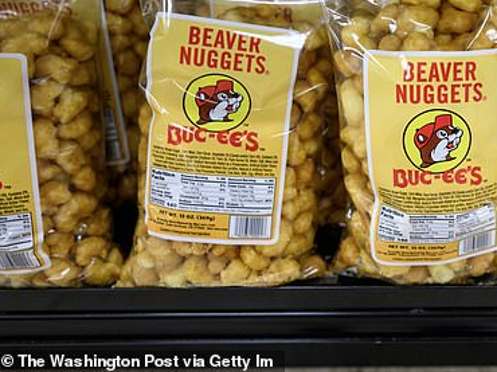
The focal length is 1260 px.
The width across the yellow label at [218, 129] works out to 11.3 centimeters.
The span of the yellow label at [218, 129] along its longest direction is 18.2 centimeters.
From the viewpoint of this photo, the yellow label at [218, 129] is 103.3 centimeters away.
